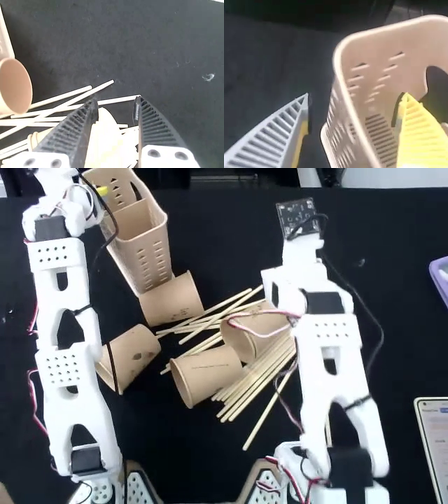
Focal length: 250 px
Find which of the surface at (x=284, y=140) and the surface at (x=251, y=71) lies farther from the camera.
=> surface at (x=251, y=71)
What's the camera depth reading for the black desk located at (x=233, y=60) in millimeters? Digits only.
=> 267
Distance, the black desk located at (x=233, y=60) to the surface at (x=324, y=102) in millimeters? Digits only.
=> 109
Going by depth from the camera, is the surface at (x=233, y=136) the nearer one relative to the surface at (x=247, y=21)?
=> yes
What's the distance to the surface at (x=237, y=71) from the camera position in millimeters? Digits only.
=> 263
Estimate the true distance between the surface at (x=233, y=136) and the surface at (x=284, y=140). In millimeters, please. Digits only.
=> 161
